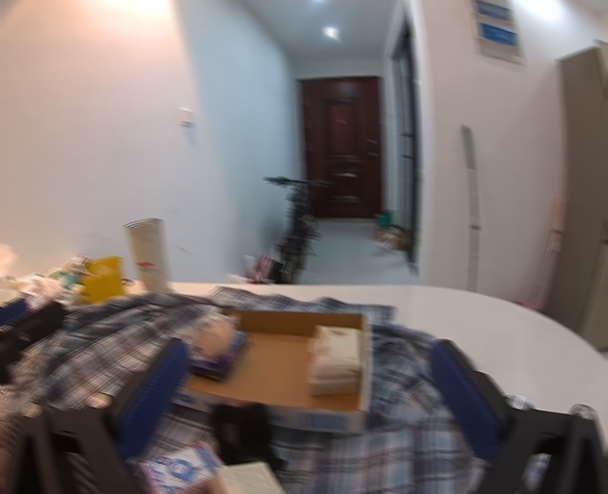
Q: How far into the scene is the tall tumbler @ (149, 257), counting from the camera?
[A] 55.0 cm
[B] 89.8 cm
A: A
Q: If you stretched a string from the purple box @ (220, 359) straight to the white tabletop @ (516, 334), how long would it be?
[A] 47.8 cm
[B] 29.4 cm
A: A
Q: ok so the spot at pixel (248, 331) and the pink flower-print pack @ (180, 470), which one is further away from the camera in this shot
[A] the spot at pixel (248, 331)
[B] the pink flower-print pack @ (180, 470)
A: A
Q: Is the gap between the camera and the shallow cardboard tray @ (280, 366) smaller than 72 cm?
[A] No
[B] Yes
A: B
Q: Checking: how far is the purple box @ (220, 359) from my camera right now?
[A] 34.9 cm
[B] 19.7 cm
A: A
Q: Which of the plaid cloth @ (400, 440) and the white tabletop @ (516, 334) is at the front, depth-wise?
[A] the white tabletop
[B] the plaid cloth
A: B
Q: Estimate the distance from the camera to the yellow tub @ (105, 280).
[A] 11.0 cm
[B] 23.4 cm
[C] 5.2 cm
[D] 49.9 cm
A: D
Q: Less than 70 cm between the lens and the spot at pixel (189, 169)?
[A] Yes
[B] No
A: B
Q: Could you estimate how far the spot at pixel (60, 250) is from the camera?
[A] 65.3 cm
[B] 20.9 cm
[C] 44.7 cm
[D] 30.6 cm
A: A
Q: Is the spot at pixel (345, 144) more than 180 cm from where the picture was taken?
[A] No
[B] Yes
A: B
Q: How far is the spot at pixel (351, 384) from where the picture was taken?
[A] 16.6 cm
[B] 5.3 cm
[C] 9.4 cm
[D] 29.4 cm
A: D
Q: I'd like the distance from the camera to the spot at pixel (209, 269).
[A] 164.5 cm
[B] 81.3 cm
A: A
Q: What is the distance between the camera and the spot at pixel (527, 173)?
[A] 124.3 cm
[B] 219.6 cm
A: A
